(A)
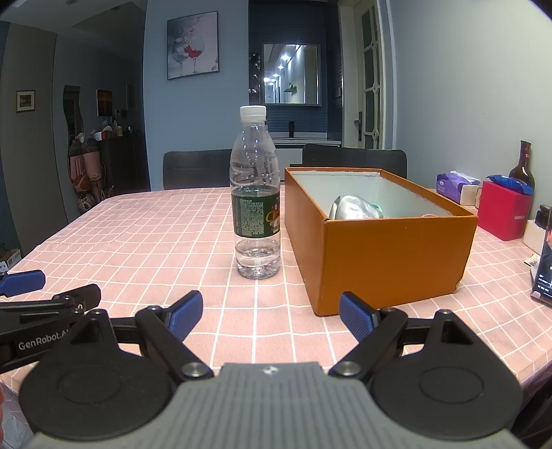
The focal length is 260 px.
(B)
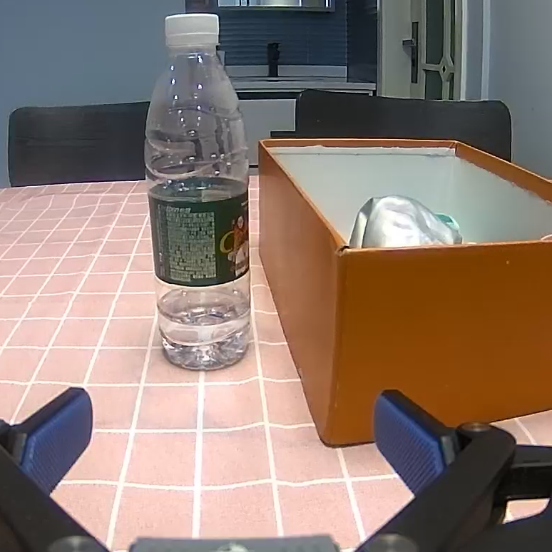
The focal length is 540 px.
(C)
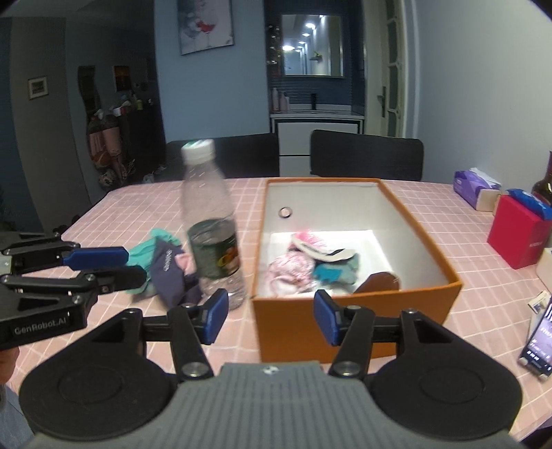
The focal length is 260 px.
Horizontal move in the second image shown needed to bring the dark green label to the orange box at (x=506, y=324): right.
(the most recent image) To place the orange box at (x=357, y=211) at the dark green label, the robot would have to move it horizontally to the left in the image.
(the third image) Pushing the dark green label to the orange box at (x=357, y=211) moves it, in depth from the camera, farther
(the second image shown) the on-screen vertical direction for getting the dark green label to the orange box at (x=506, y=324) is down
